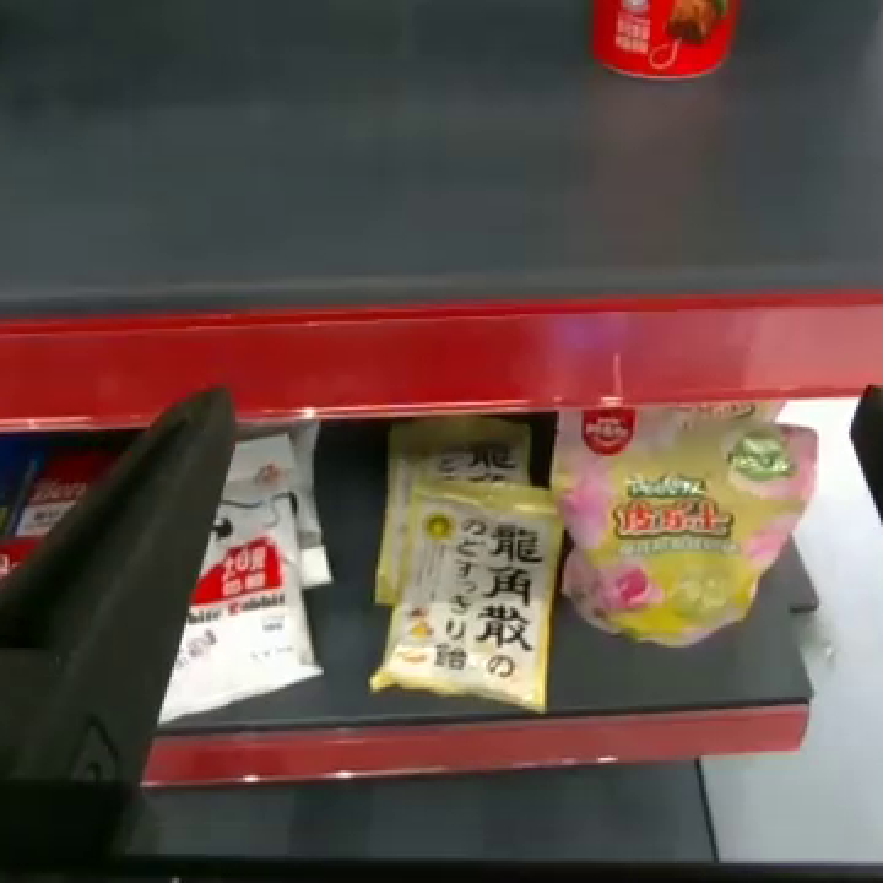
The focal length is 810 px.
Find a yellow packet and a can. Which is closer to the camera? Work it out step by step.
Yellow packet: pixel (472, 611), depth ≈ 63.6 cm
Can: pixel (658, 38), depth ≈ 35.9 cm
Depths: 35.9 < 63.6
Answer: can
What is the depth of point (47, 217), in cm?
31.6
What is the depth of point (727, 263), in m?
0.284
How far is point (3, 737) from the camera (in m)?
0.068
